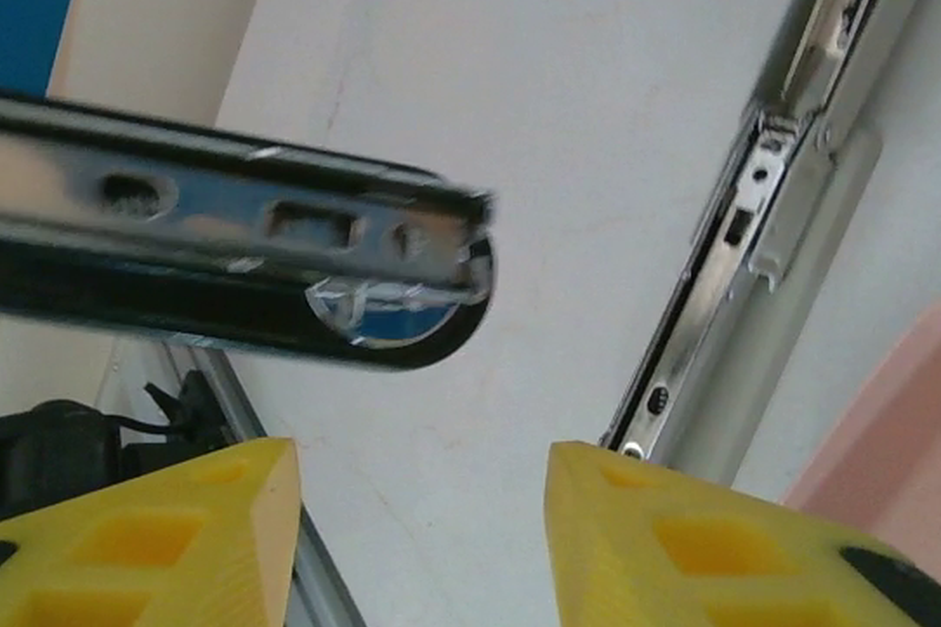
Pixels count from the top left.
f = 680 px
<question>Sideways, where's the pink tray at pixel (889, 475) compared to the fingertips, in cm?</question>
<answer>11.8 centimetres to the right.</answer>
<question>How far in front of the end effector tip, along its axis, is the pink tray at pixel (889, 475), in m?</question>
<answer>About 0.056 metres.</answer>
